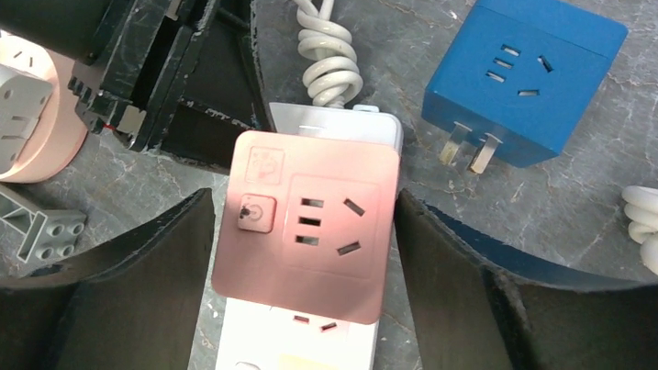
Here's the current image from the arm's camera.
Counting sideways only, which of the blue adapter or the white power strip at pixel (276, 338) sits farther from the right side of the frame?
The white power strip
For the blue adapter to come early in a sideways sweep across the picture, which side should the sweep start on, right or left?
Right
